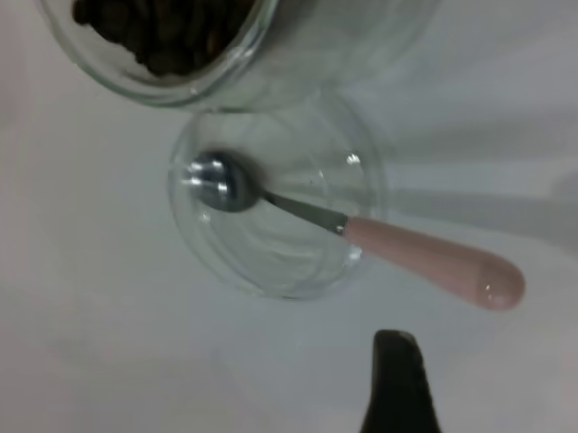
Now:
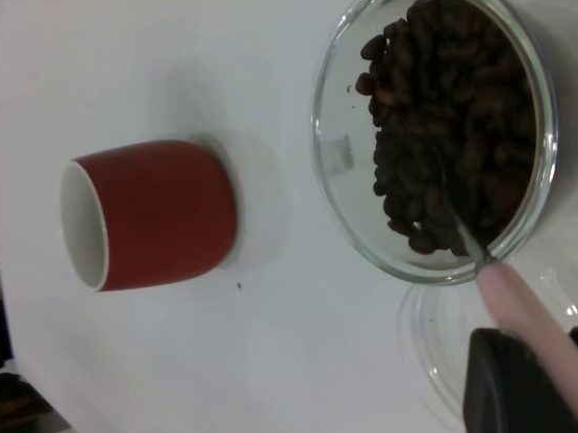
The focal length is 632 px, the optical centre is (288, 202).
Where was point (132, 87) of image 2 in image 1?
out of view
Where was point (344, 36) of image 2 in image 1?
out of view
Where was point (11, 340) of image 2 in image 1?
out of view
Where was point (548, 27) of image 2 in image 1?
out of view
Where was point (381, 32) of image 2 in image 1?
out of view
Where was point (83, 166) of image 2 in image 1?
out of view
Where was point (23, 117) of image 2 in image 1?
out of view
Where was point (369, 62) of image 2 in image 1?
out of view
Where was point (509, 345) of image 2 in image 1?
on the gripper
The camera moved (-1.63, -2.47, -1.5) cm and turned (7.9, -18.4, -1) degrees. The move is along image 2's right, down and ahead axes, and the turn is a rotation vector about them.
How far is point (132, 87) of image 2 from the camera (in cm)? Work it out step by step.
In image 1: out of view, so can't triangulate
Depth ~ 48.6 cm
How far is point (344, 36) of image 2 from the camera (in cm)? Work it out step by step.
In image 1: out of view, so can't triangulate
Depth ~ 19.5 cm
